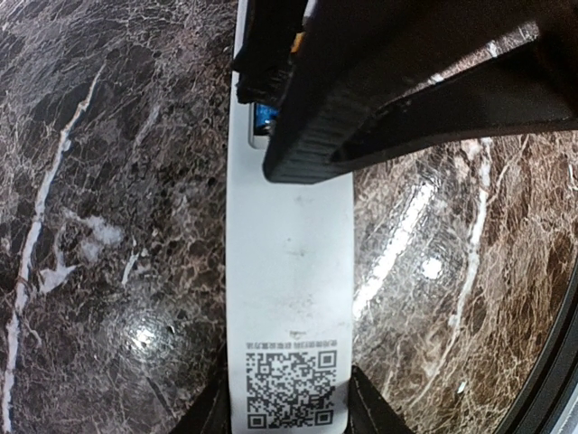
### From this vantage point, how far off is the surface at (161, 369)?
9.4 cm or so.

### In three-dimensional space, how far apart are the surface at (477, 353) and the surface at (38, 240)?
Approximately 18.3 cm.

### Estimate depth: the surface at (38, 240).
Roughly 9.4 cm.

